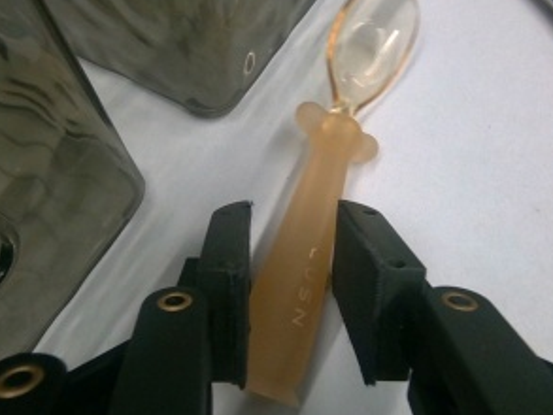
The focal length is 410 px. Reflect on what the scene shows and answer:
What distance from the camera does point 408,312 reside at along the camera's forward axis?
0.071 metres

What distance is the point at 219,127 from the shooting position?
0.135m

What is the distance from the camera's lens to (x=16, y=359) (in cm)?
5.6

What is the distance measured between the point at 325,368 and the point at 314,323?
0.080 ft

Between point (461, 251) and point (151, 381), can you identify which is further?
point (461, 251)

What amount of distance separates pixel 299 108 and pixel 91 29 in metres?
0.068

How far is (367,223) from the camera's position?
8.7cm

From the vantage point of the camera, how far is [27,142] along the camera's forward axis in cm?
7.1

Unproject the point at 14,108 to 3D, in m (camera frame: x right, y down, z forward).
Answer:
(-0.043, -0.016, 0.065)

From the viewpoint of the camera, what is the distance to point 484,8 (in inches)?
6.27

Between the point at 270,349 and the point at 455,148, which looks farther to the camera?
the point at 455,148

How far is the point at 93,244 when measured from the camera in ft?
0.351

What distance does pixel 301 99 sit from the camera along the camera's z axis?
140 mm

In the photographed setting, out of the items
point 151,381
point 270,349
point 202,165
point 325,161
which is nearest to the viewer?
point 151,381

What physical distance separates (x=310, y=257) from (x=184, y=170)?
0.180 ft

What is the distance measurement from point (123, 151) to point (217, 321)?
0.056 metres

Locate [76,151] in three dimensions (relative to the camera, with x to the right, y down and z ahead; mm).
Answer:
(-42, -12, 84)

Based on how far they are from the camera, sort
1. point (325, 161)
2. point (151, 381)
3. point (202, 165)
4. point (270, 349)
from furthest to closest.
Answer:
point (202, 165)
point (325, 161)
point (270, 349)
point (151, 381)

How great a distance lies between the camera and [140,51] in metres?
0.118

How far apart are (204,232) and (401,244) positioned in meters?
0.061

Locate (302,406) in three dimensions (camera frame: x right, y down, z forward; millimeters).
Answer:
(6, 50, 102)

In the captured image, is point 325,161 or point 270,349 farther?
point 325,161
